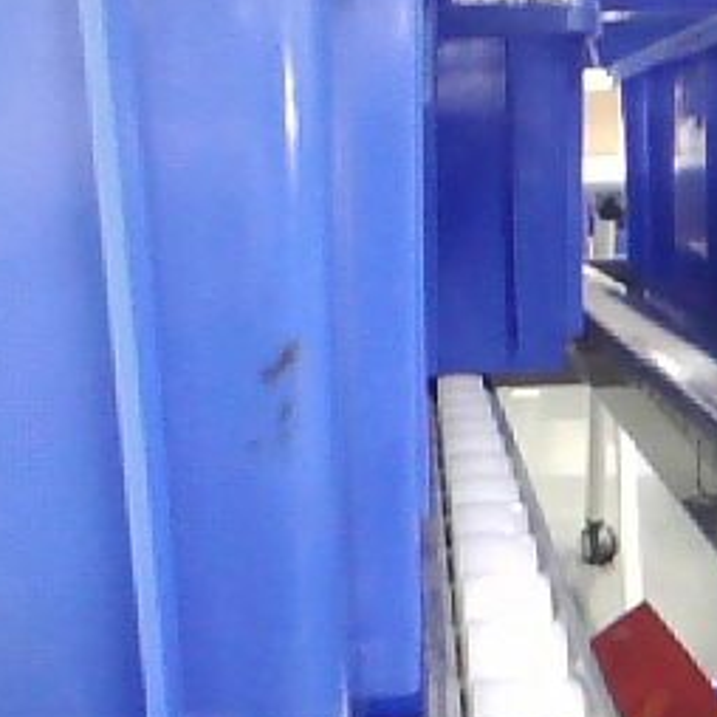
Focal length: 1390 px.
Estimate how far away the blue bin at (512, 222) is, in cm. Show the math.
Physical size ≈ 17.1 cm
Edge pixels: (510, 372), (515, 8)
Apparent size = sqrt((515 - 510)^2 + (372 - 8)^2) = 364 px
Depth = focal length * physical size / apparent size = 1390 * 17.1 / 364 = 65.3 cm
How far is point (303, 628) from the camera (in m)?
0.21
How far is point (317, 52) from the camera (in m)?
0.19
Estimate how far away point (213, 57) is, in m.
0.19
